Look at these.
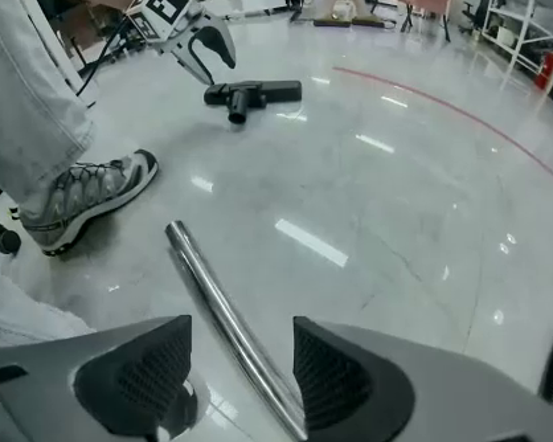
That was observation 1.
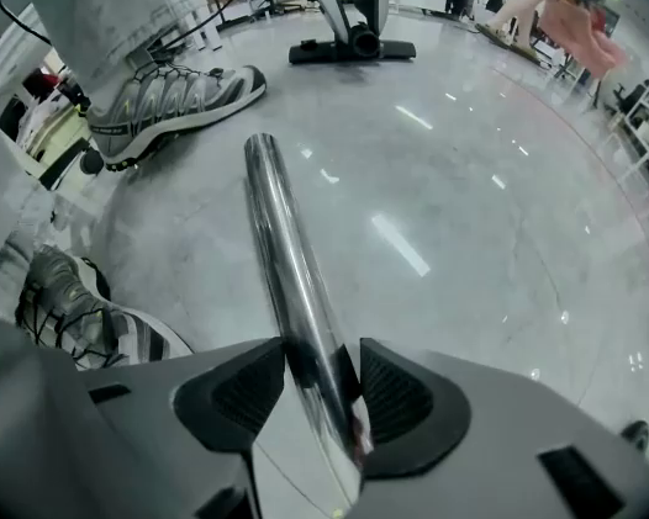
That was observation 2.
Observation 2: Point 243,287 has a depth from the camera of 14 centimetres.
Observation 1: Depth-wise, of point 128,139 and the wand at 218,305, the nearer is the wand at 218,305.
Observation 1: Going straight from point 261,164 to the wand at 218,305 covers 24 centimetres.
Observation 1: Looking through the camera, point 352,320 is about 21 centimetres away.
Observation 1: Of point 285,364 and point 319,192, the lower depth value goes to point 285,364.
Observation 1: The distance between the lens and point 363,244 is 26 centimetres.
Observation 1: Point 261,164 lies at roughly 34 centimetres from the camera.
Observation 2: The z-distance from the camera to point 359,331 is 12 centimetres.
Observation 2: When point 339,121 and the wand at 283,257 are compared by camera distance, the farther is point 339,121.
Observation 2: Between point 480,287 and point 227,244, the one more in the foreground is point 480,287.
